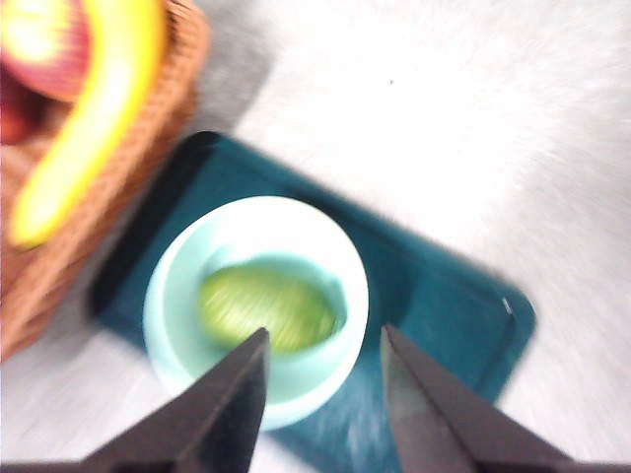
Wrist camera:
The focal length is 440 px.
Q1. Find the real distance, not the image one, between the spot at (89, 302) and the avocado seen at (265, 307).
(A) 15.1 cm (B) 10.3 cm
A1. (A) 15.1 cm

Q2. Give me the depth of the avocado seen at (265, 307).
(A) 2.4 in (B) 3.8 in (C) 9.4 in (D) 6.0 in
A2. (C) 9.4 in

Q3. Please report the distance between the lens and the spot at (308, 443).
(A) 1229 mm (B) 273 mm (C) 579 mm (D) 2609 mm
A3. (B) 273 mm

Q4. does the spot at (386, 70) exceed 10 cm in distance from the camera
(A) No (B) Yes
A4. (B) Yes

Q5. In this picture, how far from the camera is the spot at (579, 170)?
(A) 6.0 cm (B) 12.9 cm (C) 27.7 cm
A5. (C) 27.7 cm

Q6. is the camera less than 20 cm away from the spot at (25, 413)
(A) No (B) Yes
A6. (A) No

